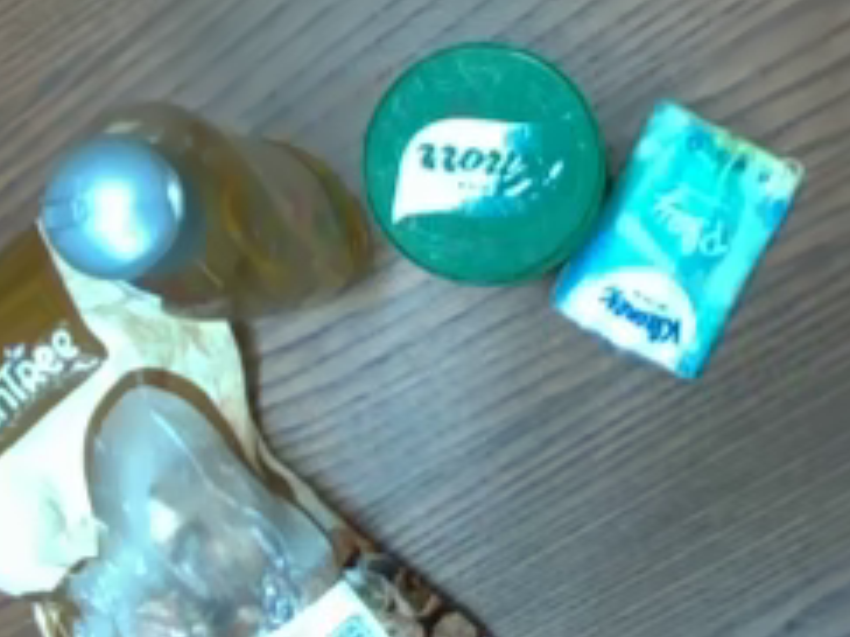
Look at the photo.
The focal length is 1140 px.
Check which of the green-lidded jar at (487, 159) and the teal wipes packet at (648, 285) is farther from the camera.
Looks like the teal wipes packet.
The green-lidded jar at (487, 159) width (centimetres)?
Approximately 6.3 centimetres.
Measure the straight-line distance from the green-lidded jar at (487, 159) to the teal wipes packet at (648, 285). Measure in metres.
Somewhere around 0.084 metres.
